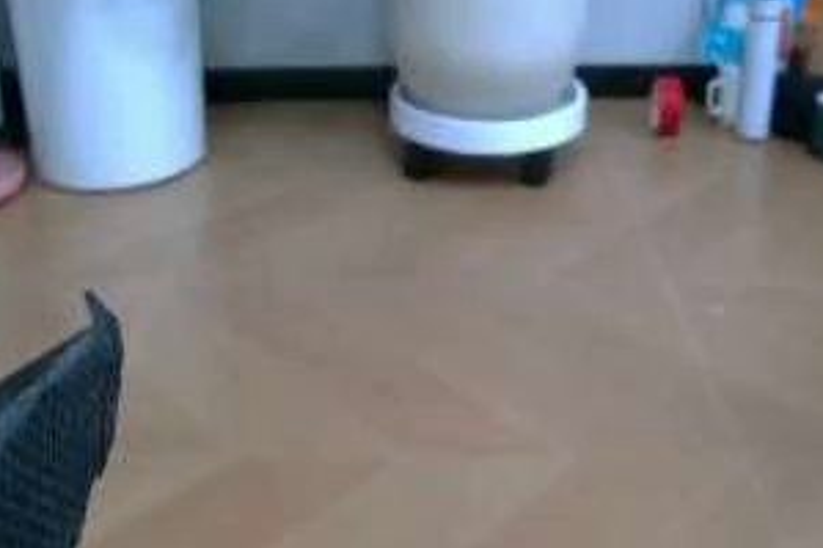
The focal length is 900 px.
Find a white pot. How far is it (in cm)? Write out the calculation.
Location: (105, 12)
Endpoints: (15, 44), (199, 35)
Size in the image = sqrt((199 - 15)^2 + (44 - 35)^2) = 184 px
True size: about 33.8 cm
Depth = focal length * true size / size in the image = 900 * 33.8 / 184 = 165.3 cm
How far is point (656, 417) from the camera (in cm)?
111.5
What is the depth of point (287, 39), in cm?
214.8
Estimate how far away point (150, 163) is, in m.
1.74
